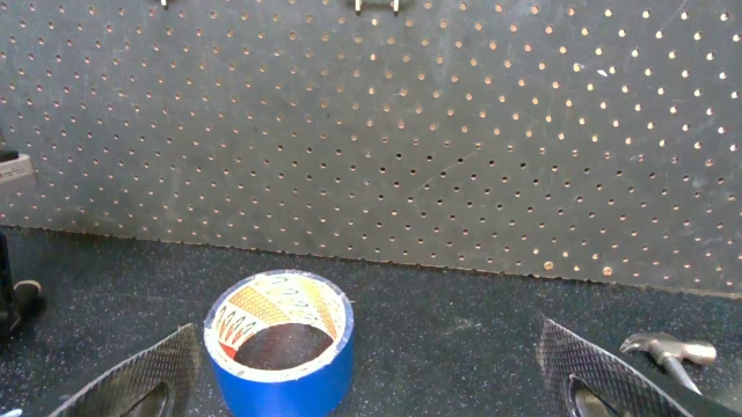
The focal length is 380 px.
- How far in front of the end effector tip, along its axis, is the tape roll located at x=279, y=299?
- Around 14.0 cm forward.
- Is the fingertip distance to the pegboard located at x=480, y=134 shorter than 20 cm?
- no
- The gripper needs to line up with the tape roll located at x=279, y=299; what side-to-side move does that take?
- Something like 6.8 cm left.
